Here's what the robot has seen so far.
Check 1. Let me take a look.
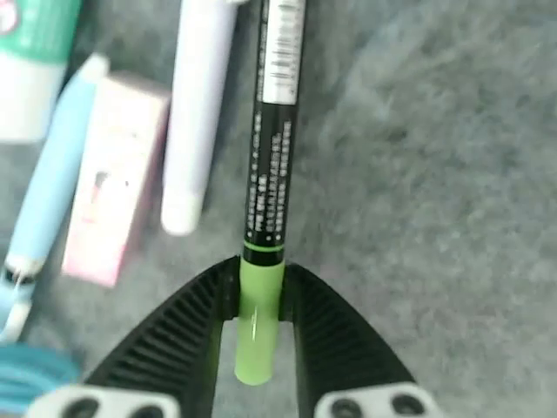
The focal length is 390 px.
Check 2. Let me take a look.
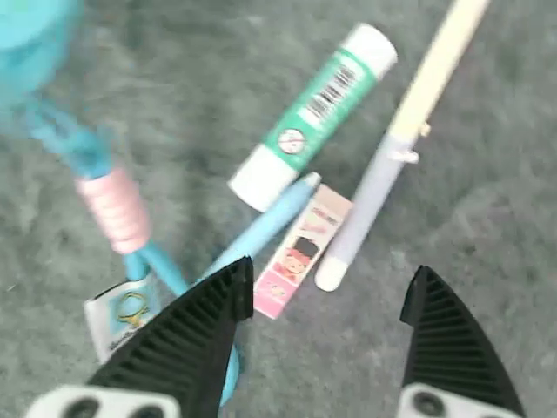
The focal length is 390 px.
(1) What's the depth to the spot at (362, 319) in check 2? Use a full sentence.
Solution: The camera is separated from the spot at (362, 319) in check 2 by 183 mm.
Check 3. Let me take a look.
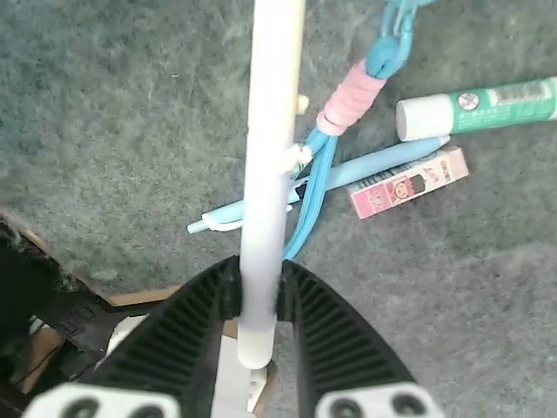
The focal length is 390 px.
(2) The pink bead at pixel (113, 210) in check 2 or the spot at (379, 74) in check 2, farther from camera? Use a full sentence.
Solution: Between the spot at (379, 74) in check 2 and the pink bead at pixel (113, 210) in check 2, the one that lies farther from the camera is the spot at (379, 74) in check 2.
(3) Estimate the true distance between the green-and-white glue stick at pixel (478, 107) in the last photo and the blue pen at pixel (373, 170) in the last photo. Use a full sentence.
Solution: In the real scene, the green-and-white glue stick at pixel (478, 107) in the last photo and the blue pen at pixel (373, 170) in the last photo are separated by 56 mm, point to point.
